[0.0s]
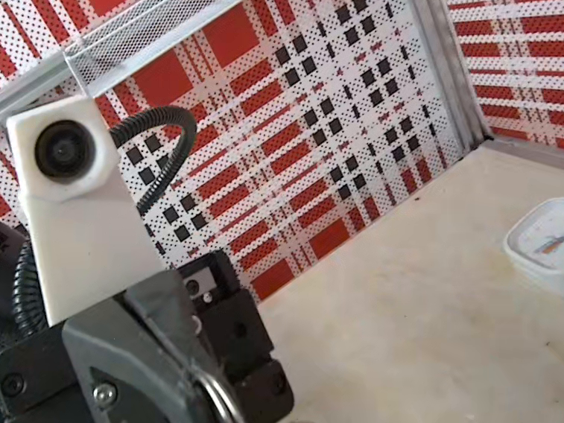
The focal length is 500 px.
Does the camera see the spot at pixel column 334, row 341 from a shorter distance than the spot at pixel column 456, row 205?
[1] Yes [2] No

1

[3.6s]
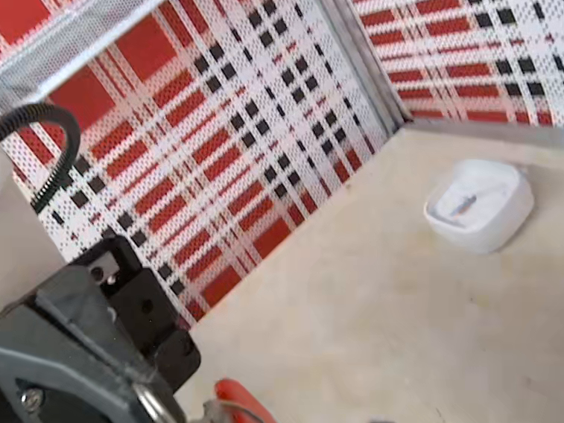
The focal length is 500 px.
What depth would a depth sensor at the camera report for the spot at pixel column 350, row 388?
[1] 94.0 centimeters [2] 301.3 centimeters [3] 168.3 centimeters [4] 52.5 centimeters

4

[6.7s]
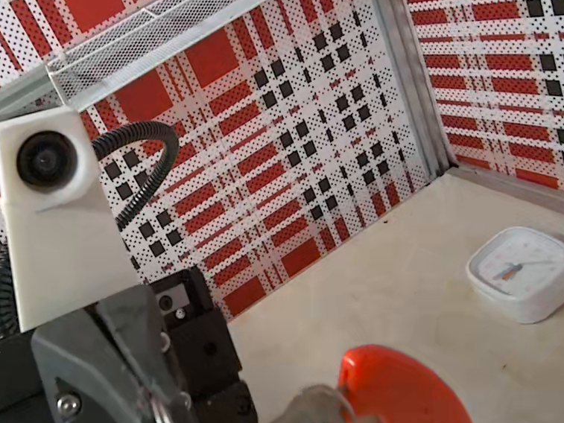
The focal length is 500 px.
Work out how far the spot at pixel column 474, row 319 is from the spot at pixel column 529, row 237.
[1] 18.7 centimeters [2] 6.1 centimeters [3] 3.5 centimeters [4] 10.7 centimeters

4

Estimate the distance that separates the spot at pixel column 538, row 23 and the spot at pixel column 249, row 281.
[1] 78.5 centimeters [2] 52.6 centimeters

2

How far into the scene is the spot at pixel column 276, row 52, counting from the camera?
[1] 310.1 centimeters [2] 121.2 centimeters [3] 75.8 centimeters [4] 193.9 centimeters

3

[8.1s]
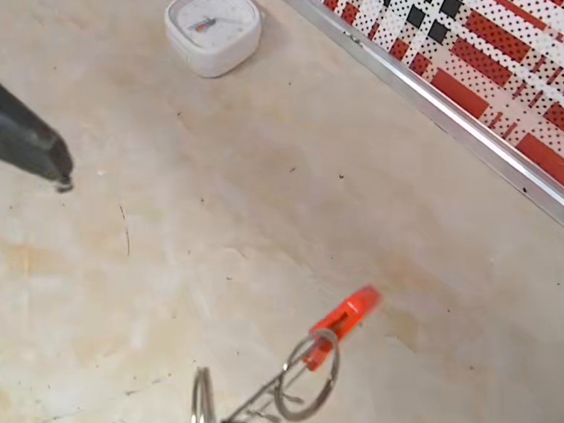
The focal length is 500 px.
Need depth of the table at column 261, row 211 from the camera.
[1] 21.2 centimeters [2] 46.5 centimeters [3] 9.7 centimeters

2

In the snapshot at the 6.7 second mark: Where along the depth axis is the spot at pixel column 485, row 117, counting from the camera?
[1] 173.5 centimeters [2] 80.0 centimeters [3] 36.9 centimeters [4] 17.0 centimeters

2

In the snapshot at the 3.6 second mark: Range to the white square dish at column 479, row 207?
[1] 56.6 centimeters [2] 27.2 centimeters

1

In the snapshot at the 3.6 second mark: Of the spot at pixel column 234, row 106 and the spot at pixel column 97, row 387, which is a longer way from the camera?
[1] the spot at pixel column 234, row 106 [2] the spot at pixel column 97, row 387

1

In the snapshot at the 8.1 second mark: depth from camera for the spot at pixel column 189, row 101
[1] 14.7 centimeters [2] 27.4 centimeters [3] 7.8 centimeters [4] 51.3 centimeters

4

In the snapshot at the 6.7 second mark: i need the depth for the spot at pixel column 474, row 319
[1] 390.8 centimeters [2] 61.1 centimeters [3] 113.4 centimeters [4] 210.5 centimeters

2

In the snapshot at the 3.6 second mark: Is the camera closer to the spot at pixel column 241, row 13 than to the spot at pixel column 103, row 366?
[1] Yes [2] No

2

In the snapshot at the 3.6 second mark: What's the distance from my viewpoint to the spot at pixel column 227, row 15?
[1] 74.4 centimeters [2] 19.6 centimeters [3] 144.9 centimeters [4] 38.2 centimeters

1

